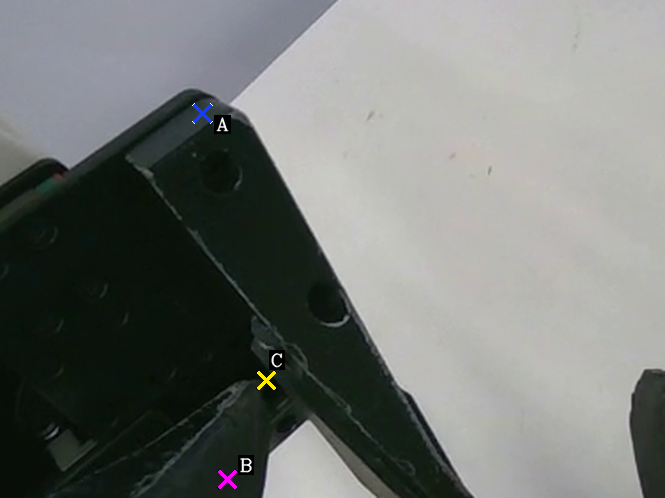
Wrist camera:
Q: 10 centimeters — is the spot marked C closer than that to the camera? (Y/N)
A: N
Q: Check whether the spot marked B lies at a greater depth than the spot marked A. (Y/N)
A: N
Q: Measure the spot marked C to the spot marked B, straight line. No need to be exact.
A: Approximately 5 centimeters.
